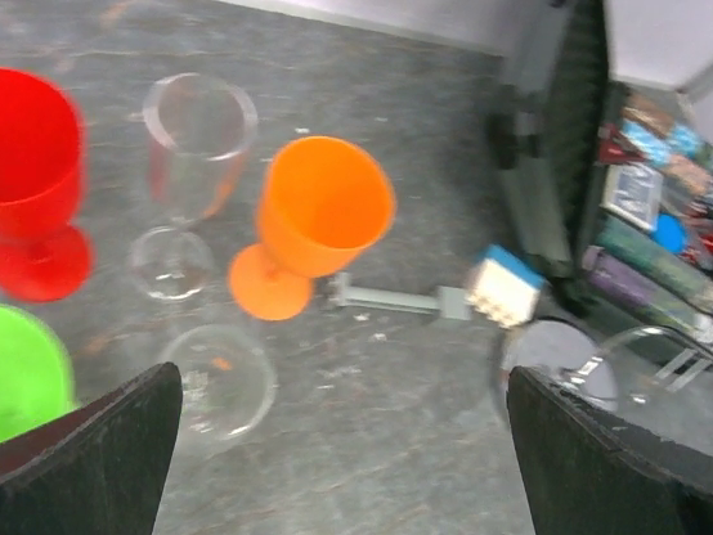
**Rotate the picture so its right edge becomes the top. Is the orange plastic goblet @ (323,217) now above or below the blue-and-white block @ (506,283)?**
below

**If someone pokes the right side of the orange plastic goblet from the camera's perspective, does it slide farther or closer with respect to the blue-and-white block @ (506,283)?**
farther

